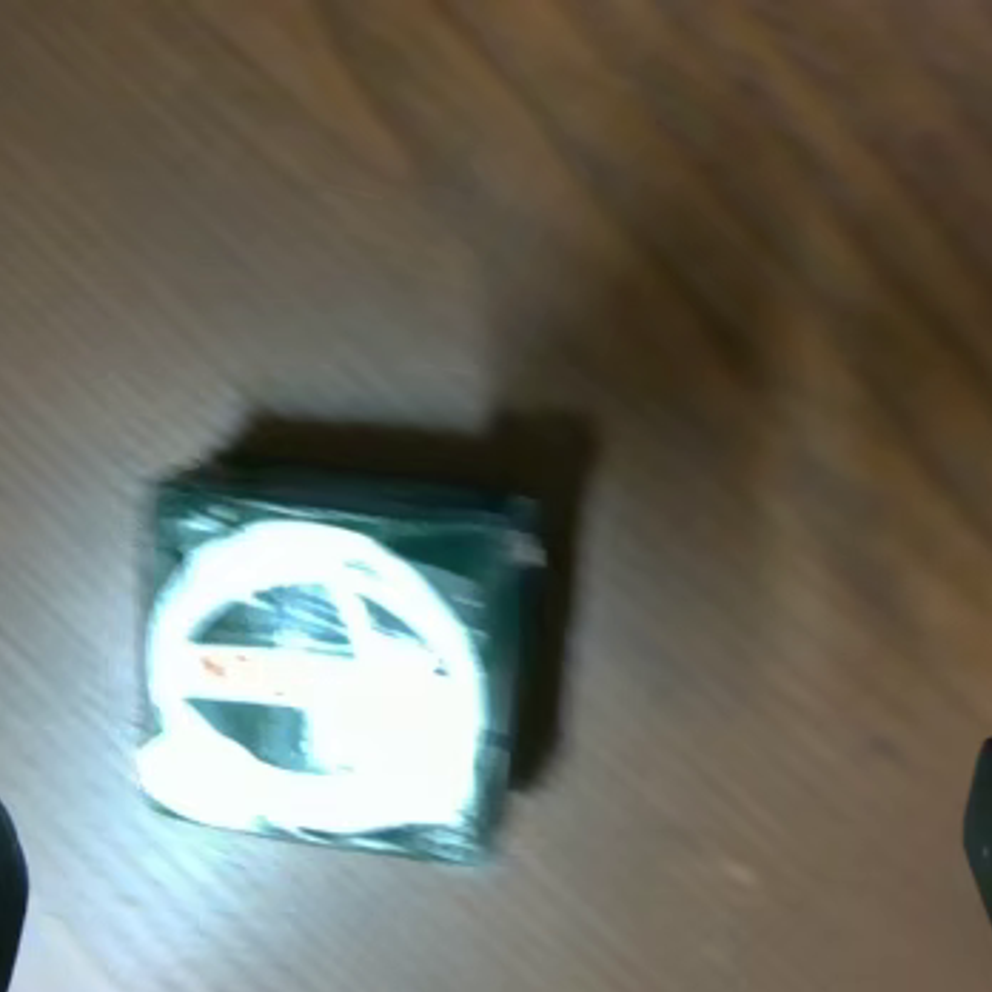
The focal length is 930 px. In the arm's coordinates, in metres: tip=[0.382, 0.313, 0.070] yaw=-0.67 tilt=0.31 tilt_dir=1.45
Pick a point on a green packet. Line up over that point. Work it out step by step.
Green packet: pixel (337, 582)
Where the gripper would land: (526, 660)
Offset right in the image ≈ -0.030 m
Offset up in the image ≈ 0.013 m
Image right, in the arm's axes = (cos(yaw), sin(yaw)) = (cos(-0.67), sin(-0.67)) = (0.784, -0.621)
Image up, in the arm's axes = (-sin(yaw), cos(yaw)) = (0.621, 0.784)
Move = offset right * image right + offset up * image up = -0.030 * (0.784, -0.621) + 0.013 * (0.621, 0.784) = (-0.015, 0.029) m
Goal = tip + move = (0.382, 0.313) + (-0.015, 0.029) = (0.367, 0.342) m
Length of the move = sqrt((-0.015)^2 + 0.029^2) = 0.033 m
Lined up to begin with (within 0.02 m)? 0.033 >= 0.02, so no
